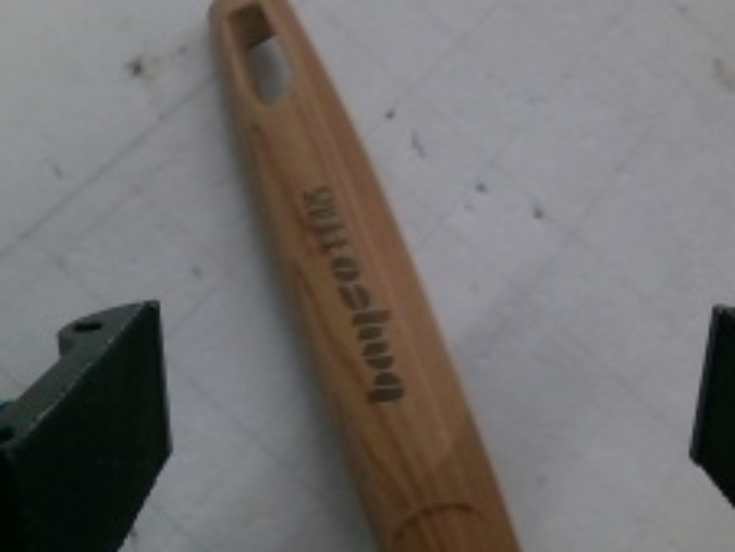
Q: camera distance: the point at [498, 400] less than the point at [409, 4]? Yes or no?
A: yes
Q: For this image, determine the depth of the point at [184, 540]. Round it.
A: approximately 0.12 m
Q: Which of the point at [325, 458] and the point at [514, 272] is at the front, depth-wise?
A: the point at [325, 458]
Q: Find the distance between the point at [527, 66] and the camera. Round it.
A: approximately 0.17 m
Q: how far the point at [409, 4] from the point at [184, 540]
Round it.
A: approximately 0.12 m
